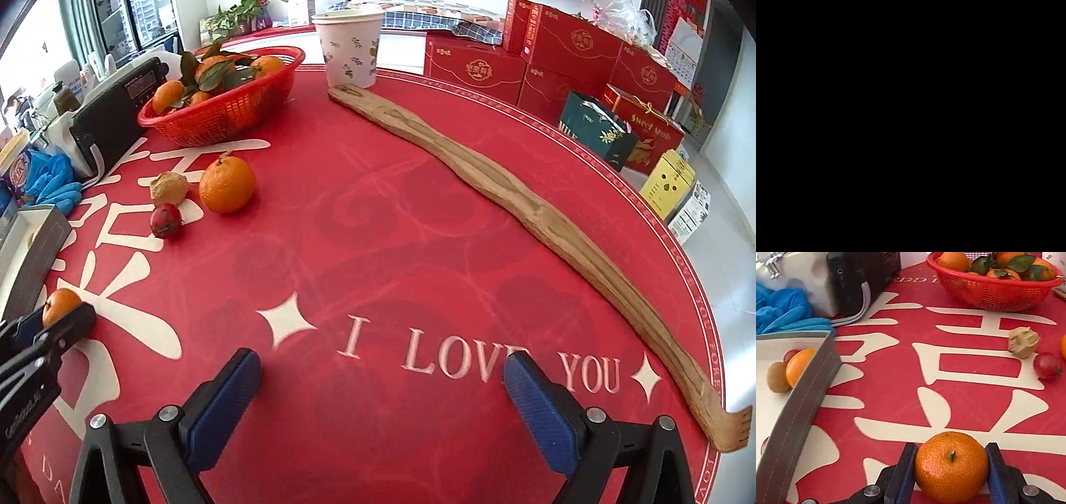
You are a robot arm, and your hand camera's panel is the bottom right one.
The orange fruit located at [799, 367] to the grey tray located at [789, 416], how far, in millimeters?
45 mm
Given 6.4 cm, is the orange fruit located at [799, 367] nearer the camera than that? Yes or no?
No
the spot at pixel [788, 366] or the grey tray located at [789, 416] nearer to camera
The grey tray located at [789, 416]
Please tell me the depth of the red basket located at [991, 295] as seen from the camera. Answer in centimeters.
20.0 cm
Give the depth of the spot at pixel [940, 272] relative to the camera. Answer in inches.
8.3 in
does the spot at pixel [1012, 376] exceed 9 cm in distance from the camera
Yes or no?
Yes
